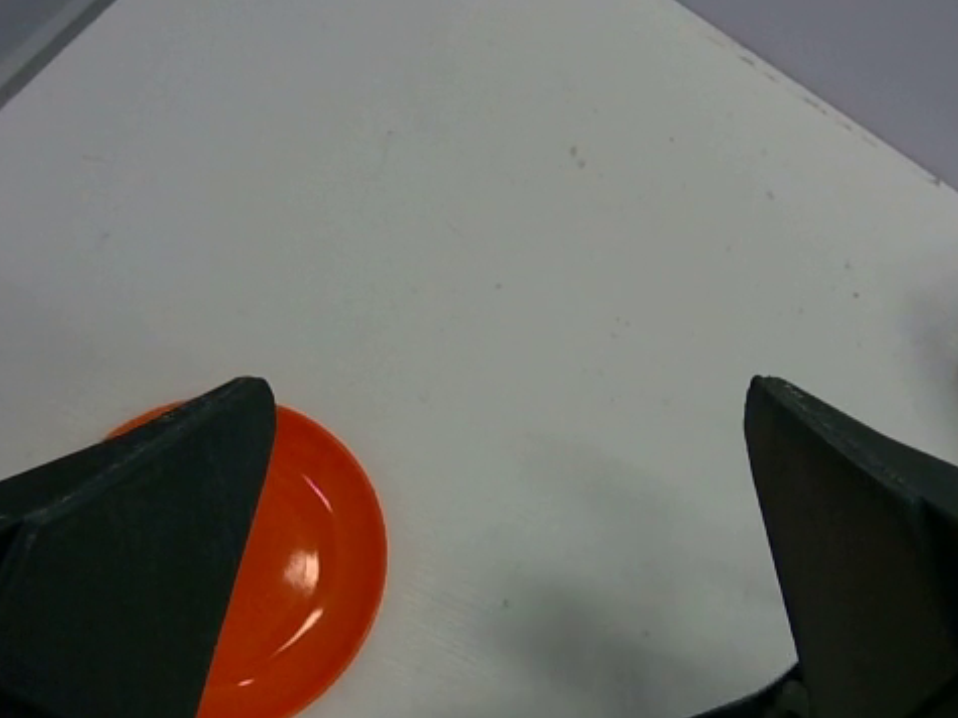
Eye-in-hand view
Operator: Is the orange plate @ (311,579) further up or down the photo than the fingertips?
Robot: down
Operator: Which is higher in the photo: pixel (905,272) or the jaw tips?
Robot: pixel (905,272)
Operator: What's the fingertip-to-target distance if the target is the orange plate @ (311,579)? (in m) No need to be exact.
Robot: 0.27
